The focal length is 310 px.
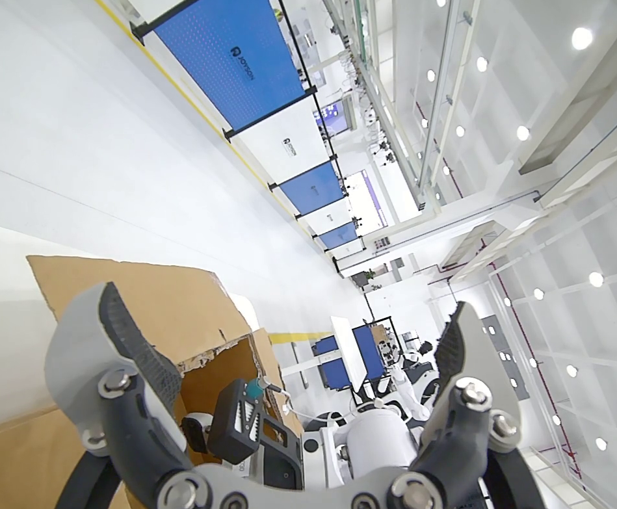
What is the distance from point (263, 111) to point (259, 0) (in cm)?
115.4

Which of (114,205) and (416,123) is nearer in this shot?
(114,205)

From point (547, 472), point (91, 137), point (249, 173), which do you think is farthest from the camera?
point (547, 472)

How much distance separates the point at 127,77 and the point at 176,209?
0.997 meters

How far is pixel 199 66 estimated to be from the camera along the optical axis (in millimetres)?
3027

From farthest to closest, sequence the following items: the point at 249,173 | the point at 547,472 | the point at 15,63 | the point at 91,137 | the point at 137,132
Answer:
the point at 547,472, the point at 249,173, the point at 137,132, the point at 91,137, the point at 15,63

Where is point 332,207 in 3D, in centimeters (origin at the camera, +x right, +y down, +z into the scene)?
(45.4, -87.3, 606.0)

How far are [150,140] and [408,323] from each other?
7.004 metres

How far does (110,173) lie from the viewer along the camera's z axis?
5.177 feet

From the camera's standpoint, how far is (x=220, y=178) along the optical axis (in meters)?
3.169

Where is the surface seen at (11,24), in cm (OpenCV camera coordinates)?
(-130.3, -102.4, 131.1)

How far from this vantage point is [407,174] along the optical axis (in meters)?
7.170

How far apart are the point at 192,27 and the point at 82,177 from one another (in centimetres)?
202.2

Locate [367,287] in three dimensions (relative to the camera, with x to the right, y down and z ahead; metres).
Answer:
(1.466, 0.818, 7.825)

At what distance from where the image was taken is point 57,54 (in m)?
1.558

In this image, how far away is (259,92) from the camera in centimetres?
351.6

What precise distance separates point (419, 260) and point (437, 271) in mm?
527

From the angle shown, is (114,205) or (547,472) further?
(547,472)

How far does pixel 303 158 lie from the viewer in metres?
4.823

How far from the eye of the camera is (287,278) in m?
3.988

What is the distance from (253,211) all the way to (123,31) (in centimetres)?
195.4

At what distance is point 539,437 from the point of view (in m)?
7.250

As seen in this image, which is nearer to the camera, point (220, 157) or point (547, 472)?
point (220, 157)
